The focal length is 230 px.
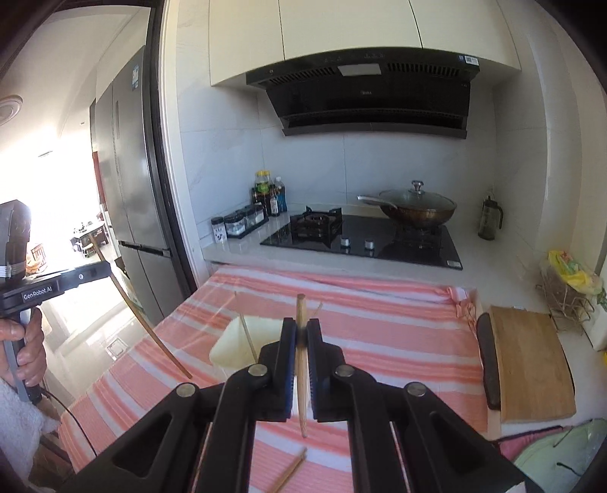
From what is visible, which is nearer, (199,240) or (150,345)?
(150,345)

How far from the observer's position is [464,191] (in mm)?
873

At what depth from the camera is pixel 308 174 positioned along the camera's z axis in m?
1.19

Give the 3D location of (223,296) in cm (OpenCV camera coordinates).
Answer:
(-24.3, 10.9, 71.3)

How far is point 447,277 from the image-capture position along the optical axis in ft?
1.94

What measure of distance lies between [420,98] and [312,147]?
0.61 meters

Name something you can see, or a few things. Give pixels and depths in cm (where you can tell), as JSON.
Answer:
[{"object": "holder", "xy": [235, 347], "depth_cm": 40.7}, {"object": "wok", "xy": [417, 209], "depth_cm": 67.2}, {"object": "basket", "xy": [565, 292]}, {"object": "fridge", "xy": [129, 209], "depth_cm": 101.2}, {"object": "wooden cutting board", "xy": [531, 360]}]

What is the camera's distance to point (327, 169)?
113.5 cm

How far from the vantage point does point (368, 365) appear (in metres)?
0.44

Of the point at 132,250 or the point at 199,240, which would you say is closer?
the point at 199,240

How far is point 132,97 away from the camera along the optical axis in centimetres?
65.8

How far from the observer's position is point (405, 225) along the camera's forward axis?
0.77m

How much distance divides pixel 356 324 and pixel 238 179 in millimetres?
899

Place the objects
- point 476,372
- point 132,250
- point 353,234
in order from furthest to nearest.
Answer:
1. point 132,250
2. point 353,234
3. point 476,372

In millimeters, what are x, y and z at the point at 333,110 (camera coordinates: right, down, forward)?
(148, -662, 856)

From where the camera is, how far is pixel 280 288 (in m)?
0.72

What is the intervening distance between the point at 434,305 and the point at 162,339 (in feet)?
2.50

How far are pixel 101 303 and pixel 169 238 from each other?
3.05 meters
